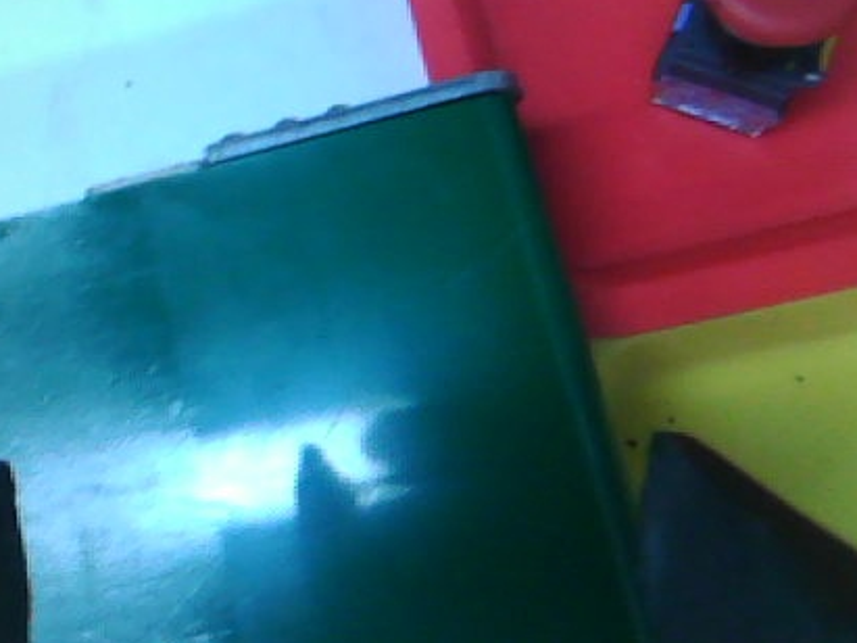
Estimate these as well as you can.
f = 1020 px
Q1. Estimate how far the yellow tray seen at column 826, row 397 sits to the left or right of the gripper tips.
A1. Right 14.2 cm.

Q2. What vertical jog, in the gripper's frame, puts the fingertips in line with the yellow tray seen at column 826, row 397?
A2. Down 7.4 cm.

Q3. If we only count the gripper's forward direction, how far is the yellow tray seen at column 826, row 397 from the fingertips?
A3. Around 16.7 cm.

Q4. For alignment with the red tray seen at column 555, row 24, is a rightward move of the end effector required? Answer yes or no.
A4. Yes.

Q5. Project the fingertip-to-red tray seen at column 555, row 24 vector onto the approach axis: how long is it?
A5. Around 23.5 cm.

